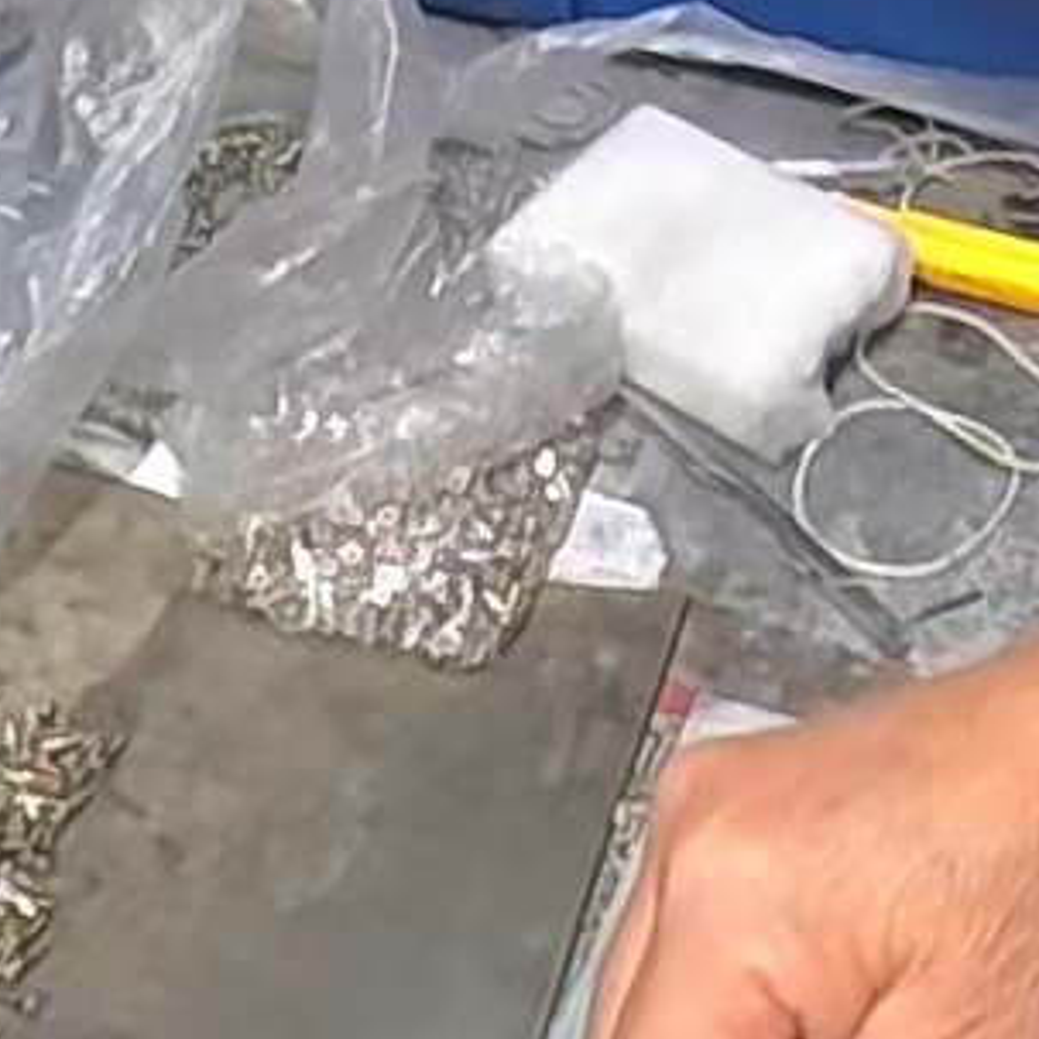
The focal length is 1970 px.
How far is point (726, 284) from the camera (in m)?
0.441
